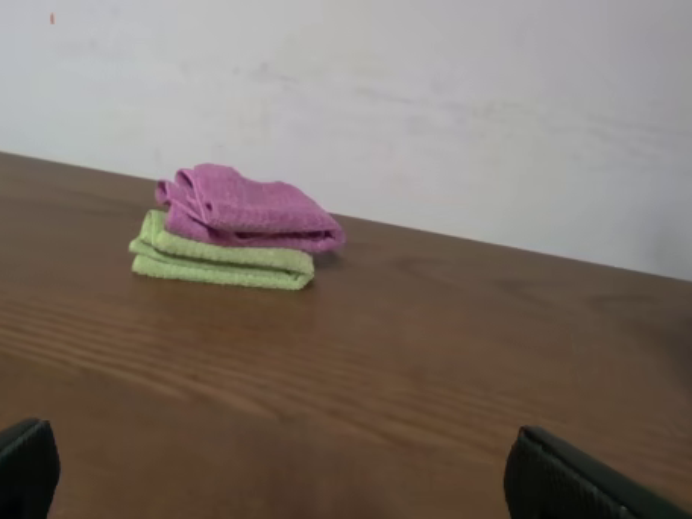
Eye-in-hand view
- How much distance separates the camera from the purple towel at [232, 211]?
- 42.2cm
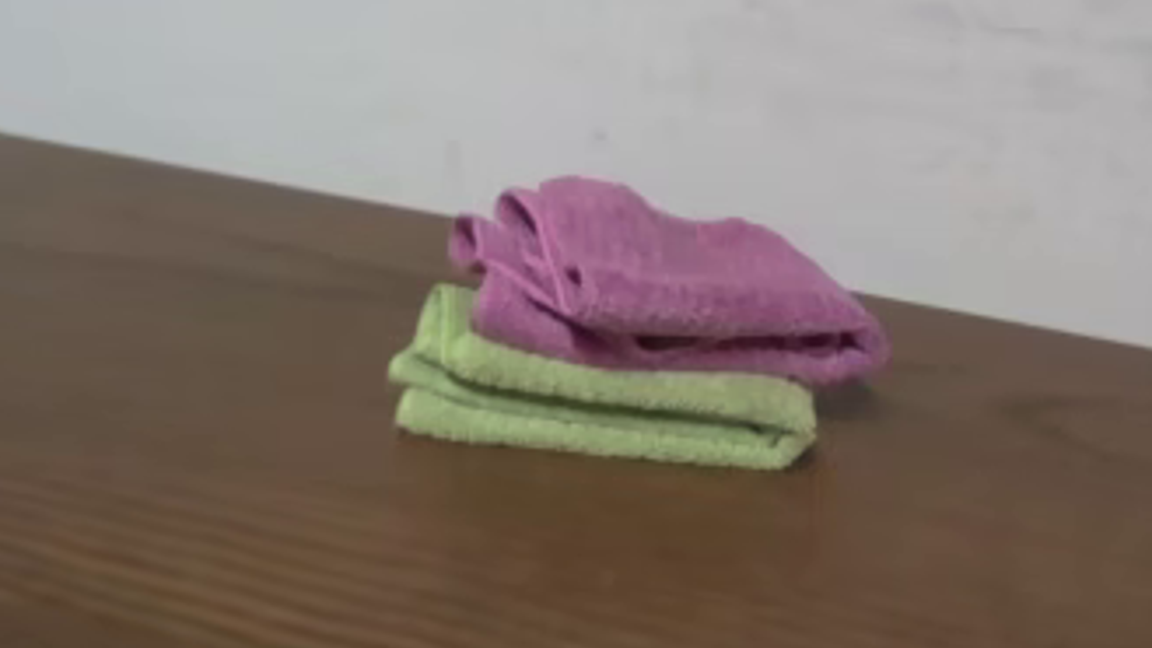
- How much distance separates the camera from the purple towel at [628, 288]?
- 42.0cm
